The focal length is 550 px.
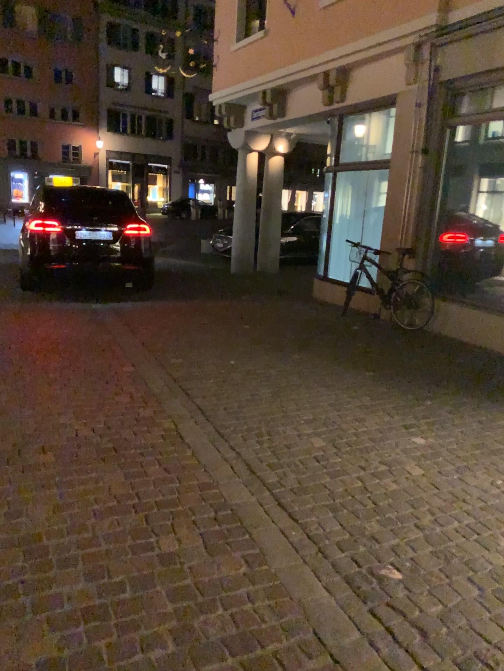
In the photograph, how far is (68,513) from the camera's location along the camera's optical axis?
2.53 metres

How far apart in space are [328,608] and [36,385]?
2.95 m

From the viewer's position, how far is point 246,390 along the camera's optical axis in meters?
4.43

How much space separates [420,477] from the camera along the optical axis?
3053 mm

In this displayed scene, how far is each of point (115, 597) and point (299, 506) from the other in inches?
40.5

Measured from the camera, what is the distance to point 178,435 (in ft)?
11.5

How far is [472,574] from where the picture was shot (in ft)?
7.40

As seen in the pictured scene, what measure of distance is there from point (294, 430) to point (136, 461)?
1086 millimetres

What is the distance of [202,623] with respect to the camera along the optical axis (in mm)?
1936

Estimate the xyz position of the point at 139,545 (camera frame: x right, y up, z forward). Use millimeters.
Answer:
(-471, -916, 2334)

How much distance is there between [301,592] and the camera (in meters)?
2.13

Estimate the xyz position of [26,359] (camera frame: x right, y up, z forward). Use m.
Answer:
(-1.97, -0.27, 4.87)

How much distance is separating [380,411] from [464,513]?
135 cm

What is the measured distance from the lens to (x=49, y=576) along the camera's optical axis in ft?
6.91

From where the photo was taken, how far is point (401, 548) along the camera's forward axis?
242cm

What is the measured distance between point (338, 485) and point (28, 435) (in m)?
1.85

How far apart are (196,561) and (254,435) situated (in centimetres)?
135

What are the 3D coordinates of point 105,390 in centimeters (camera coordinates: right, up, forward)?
(-111, -48, 423)
